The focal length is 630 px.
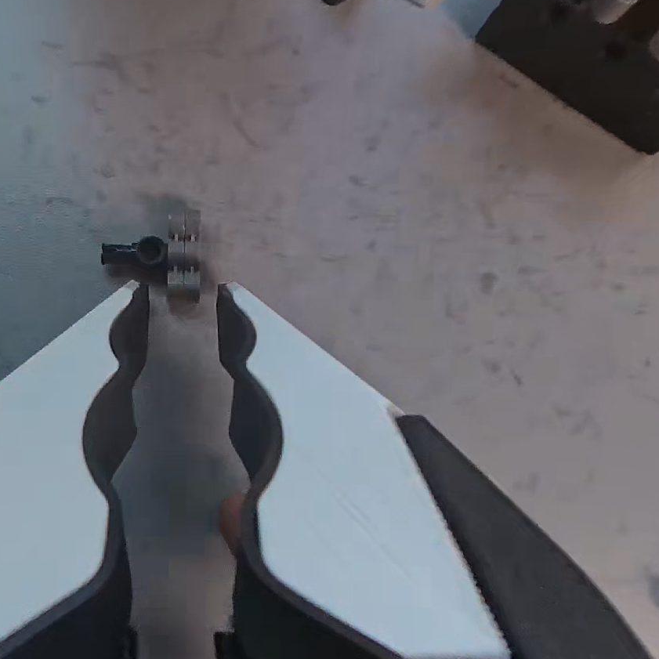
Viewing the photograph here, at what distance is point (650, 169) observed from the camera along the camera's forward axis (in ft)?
0.635

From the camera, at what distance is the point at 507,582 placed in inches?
2.98

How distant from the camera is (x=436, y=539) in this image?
0.079 meters

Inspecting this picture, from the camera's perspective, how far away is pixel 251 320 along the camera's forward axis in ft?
0.388

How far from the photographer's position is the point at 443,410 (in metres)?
0.167

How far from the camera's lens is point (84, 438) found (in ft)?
0.276

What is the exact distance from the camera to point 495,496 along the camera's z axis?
0.088 m

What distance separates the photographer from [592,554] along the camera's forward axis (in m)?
0.171

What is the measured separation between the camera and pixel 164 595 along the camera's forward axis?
141 millimetres
